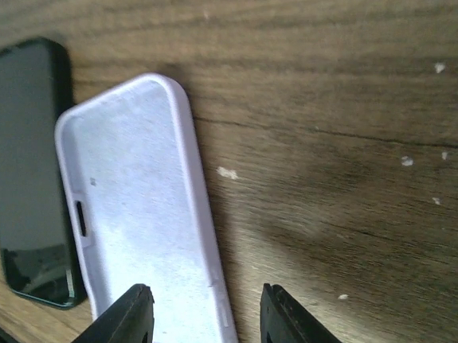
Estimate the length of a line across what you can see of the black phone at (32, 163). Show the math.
Physical size ≈ 14.9 cm
Opposite edges: (23, 42), (43, 301)
Size in the image = √((43 − 23)² + (301 − 42)²) = 260 px
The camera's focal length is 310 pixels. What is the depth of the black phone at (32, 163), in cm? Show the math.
Depth = focal length × physical size ÷ size in the image = 310 × 14.9 ÷ 260 = 17.8 cm
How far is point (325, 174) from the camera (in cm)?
10.6
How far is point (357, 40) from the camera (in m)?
0.096
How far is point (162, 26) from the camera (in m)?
0.133
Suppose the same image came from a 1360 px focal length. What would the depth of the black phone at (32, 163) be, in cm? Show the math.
Depth = focal length × physical size ÷ size in the image = 1360 × 14.9 ÷ 260 = 77.9 cm
